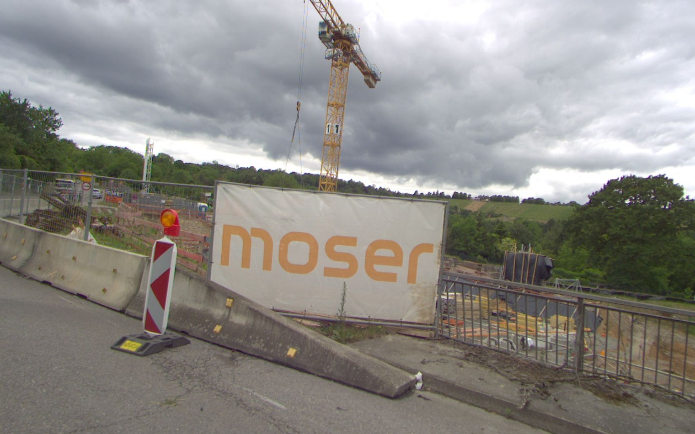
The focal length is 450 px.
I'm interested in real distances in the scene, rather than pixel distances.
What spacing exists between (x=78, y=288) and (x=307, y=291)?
152 inches

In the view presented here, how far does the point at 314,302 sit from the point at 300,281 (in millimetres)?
367

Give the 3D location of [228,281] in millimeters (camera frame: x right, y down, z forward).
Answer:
(-1776, 920, 6667)

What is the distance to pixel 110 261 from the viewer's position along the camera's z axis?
283 inches

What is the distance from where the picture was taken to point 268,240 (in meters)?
6.58

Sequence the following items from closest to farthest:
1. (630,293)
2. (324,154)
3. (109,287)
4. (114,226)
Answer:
1. (109,287)
2. (114,226)
3. (324,154)
4. (630,293)

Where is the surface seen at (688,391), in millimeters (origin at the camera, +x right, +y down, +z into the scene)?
(22219, 10970, 29054)

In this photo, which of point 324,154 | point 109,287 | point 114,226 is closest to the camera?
point 109,287

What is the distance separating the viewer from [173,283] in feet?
16.9

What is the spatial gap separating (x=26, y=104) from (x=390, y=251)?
73572 mm

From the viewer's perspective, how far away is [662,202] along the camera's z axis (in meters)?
70.7

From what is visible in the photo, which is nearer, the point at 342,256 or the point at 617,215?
the point at 342,256

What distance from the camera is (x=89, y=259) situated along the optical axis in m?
7.53

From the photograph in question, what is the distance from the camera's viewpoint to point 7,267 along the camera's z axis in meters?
8.85

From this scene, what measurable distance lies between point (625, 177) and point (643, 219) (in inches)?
457

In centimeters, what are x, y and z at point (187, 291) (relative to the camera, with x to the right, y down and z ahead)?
(-221, 99, 617)

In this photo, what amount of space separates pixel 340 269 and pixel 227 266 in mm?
1689

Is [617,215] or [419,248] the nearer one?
[419,248]

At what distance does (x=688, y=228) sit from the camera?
73644mm

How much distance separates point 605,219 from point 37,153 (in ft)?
286

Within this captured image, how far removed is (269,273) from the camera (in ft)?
21.6

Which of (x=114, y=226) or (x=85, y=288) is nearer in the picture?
(x=85, y=288)

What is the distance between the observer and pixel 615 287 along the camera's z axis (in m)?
78.9
